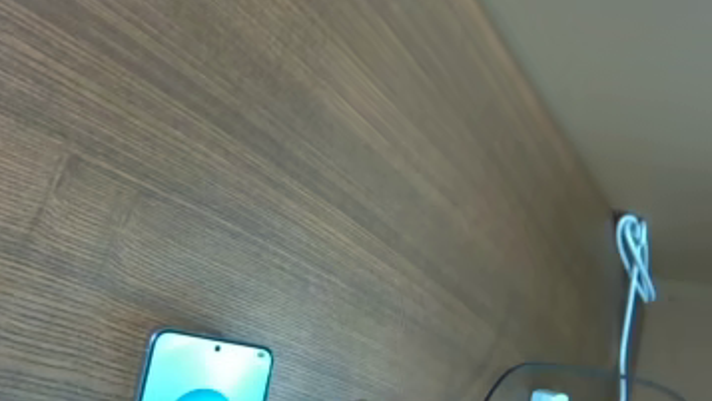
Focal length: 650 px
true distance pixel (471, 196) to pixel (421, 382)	16.3 cm
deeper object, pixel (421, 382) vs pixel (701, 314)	pixel (701, 314)
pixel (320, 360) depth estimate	40.3 cm
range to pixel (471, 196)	55.7 cm
